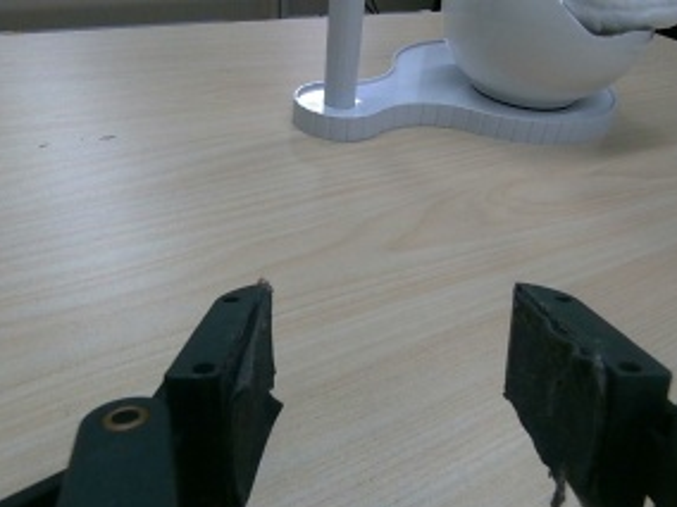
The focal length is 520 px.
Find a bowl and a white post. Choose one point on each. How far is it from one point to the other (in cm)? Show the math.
Bowl: pixel (535, 60), depth ≈ 30.1 cm
White post: pixel (337, 72), depth ≈ 30.3 cm
Gap across the image ≈ 11.6 cm
Depth gap = 30.3 − 30.1 = 0.2 cm
Straight-line distance = √(gap across the image² + depth gap²) = √(11.6² + 0.2²) = 11.6 cm
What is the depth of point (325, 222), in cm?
24.6
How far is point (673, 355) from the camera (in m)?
0.199
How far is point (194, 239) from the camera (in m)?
0.227
